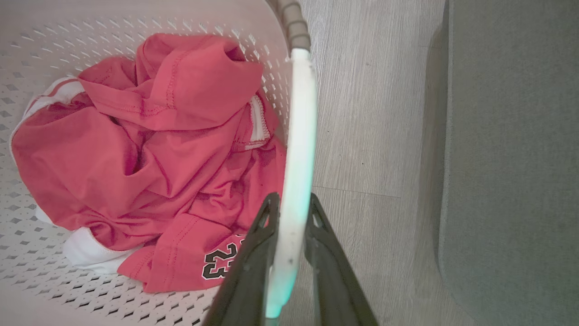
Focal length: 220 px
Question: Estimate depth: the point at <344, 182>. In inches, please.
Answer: 18.4 inches

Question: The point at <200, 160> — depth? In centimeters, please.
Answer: 18.5 centimeters

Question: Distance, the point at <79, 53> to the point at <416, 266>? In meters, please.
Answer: 0.593 meters

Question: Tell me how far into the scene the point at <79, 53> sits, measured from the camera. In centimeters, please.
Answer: 19.2 centimeters

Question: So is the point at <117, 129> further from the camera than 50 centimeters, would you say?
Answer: no

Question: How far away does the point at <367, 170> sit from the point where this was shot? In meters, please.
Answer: 0.466 meters

